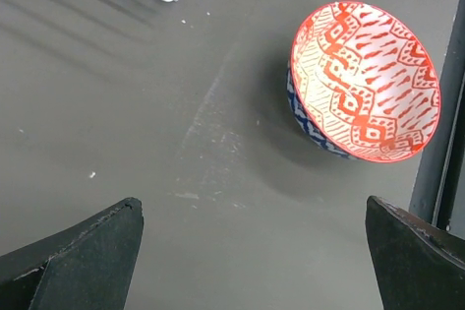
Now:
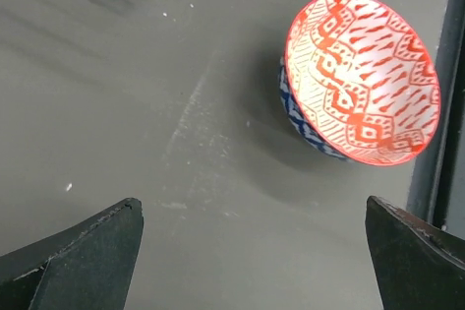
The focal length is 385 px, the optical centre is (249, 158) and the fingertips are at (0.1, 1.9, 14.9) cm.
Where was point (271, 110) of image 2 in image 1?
[280, 111]
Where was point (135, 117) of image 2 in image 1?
[153, 114]
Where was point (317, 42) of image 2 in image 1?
[324, 48]
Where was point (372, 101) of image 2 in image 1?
[376, 104]
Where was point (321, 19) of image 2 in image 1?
[328, 26]
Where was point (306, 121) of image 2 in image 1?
[309, 119]
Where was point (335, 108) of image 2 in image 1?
[341, 110]
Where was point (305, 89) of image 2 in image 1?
[312, 91]
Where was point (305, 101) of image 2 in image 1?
[312, 103]
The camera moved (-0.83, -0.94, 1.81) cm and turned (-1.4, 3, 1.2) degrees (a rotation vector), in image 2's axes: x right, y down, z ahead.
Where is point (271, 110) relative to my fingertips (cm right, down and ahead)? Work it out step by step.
Match in image 1: (280, 111)
Lens distortion: small
Corrected for the turn = (280, 111) rotated by (1.4, -3, -1.2) degrees = (259, 101)
Shift in x = 259 − 271 = -12 px
Pixels from centre = 259 − 249 = 10 px
Depth = (focal length × move right − pixels from centre × move ahead) ÷ shift = (385 × (-0.83) − 10 × 1.81) ÷ (-12) = (-319.55 − 18.1) ÷ (-12) = -337.65 ÷ (-12) = 28.1 cm
Right of the camera = (x − centre x) × depth ÷ focal length = (271 − 249) × 28.1 ÷ 385 = 1.6 cm
Down from the camera = (y − centre y) × depth ÷ focal length = (110 − 158) × 28.1 ÷ 385 = -3.5 cm
From the fingertips = (right, down, depth) − fingertips = (1.6, -3.5, 28.1) − (0.1, 1.9, 14.9) = (1.5, -5.4, 13.2) cm
Would closing now pinch that exact spot? no
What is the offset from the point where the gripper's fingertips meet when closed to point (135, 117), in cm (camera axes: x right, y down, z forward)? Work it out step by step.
Match in image 1: (153, 114)
Lens distortion: small
Corrected for the turn = (153, 114) rotated by (1.4, -3, -1.2) degrees = (130, 106)
Shift in y = 106 − 117 = -11 px
Pixels from centre = 106 − 158 = -52 px
Depth = (focal length × move down − pixels from centre × move ahead) ÷ shift = (385 × (-0.94) − (-52) × 1.81) ÷ (-11) = (-361.9 − (-94.12)) ÷ (-11) = -267.78 ÷ (-11) = 24.3 cm
Right of the camera = (x − centre x) × depth ÷ focal length = (135 − 249) × 24.3 ÷ 385 = -7.2 cm
Down from the camera = (y − centre y) × depth ÷ focal length = (117 − 158) × 24.3 ÷ 385 = -2.6 cm
From the fingertips = (right, down, depth) − fingertips = (-7.2, -2.6, 24.3) − (0.1, 1.9, 14.9) = (-7.3, -4.5, 9.4) cm
Would closing now pinch that exact spot? no
